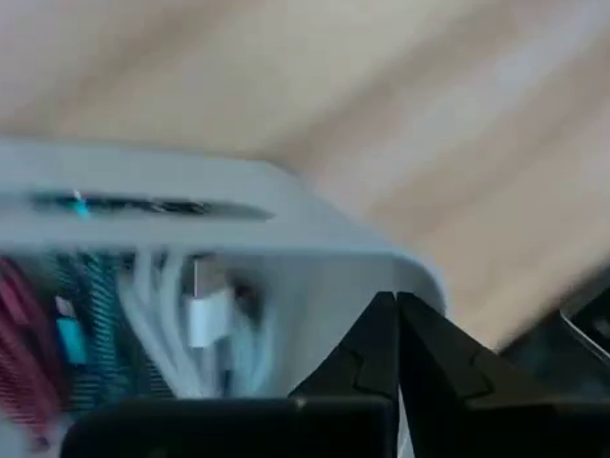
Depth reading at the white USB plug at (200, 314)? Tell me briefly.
Depth: 161 mm.
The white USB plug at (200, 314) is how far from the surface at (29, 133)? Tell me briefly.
Looks like 78 mm.
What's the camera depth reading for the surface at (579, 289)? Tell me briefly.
It's roughly 247 mm from the lens.
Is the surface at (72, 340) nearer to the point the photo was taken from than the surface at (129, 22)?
No.
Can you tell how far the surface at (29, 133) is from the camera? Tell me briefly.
About 131 mm from the camera.
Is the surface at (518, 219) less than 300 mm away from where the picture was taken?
Yes.
